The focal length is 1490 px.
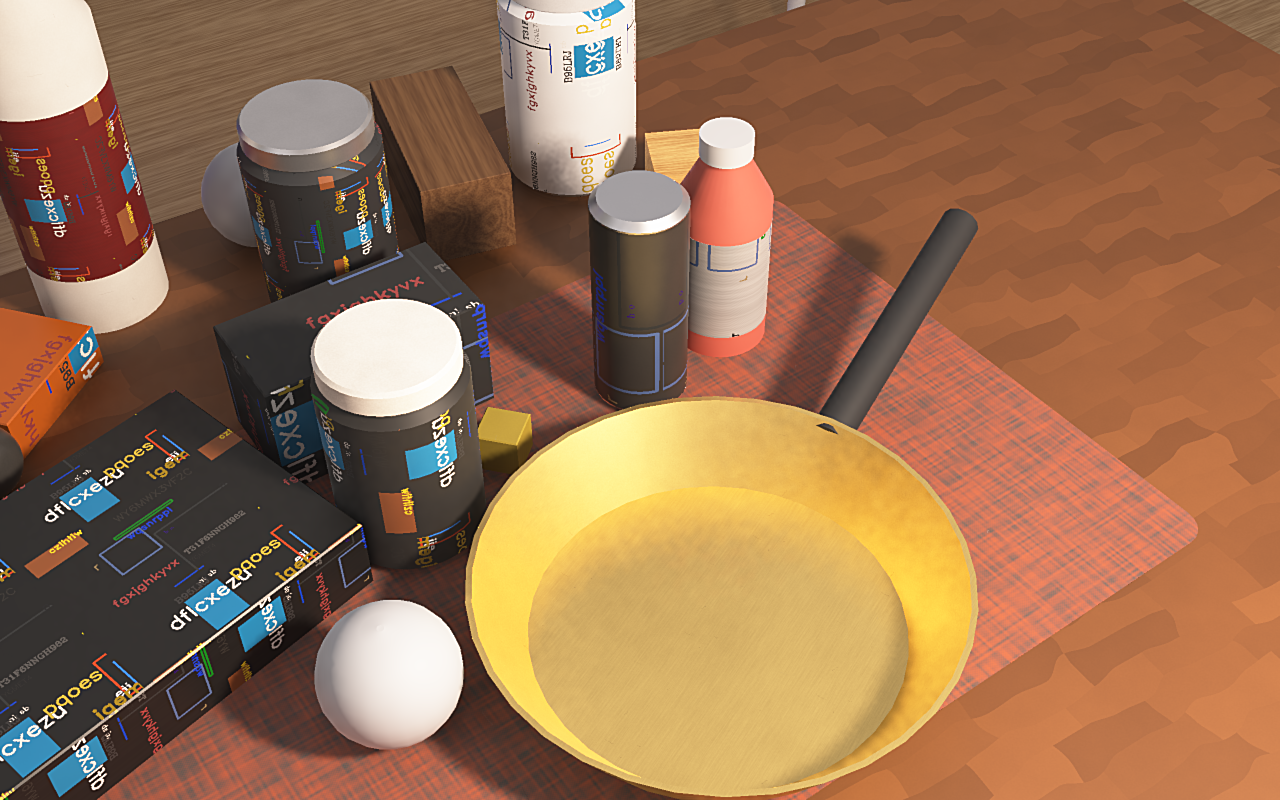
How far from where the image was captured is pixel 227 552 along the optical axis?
2.349ft

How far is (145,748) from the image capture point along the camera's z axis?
678 mm

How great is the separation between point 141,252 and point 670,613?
0.394 m

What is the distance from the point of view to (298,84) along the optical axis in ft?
2.807

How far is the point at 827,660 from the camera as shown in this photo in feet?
2.352

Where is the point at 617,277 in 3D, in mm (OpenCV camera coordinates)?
(-12, -64, 776)

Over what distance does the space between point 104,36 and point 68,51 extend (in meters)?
2.359

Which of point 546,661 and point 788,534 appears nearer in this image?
point 546,661

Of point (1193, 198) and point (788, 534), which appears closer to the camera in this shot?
point (788, 534)

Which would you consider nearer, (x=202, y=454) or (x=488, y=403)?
(x=202, y=454)

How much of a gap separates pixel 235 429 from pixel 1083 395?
481 mm

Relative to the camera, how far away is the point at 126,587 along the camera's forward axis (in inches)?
27.59

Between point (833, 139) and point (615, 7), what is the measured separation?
207 mm

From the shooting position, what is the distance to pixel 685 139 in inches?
37.69

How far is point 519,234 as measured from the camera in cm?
96.6

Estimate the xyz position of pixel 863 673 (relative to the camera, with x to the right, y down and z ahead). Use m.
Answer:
(0.106, 0.130, 0.711)

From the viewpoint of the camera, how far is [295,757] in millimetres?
684
